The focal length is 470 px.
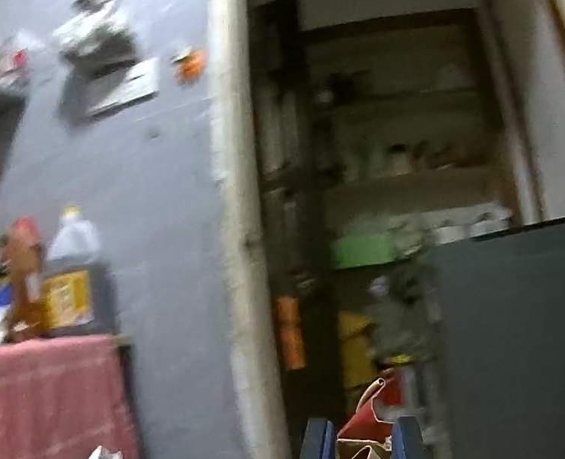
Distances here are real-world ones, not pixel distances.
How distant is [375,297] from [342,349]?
24.3cm

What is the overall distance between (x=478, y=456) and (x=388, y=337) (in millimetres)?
747

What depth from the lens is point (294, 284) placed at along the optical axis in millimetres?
1617

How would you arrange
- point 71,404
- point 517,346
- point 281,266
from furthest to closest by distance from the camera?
point 281,266, point 517,346, point 71,404

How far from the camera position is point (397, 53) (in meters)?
2.135

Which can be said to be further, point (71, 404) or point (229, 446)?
point (229, 446)

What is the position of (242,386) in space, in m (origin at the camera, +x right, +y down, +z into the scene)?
(-0.073, 0.266, 0.767)

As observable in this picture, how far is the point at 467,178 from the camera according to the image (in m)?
1.950

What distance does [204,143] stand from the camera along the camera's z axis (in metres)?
0.847

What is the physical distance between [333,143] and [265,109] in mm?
488

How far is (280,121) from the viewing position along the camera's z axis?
68.02 inches

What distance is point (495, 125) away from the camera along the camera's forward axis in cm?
186.6

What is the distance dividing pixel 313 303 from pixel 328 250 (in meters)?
0.257

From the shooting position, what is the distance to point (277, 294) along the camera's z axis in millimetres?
910

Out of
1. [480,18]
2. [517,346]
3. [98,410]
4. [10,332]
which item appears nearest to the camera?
[98,410]

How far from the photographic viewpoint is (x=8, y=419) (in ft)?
1.605

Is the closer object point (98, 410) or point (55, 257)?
point (98, 410)

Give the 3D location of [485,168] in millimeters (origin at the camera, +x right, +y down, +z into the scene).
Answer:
(885, -295, 1917)

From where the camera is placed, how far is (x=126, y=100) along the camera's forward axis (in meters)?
0.901

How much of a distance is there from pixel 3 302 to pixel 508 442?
3.808ft

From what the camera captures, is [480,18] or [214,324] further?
[480,18]

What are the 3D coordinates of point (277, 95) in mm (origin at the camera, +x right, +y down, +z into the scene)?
(-29, -519, 1749)

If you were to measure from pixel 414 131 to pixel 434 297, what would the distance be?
3.967 ft
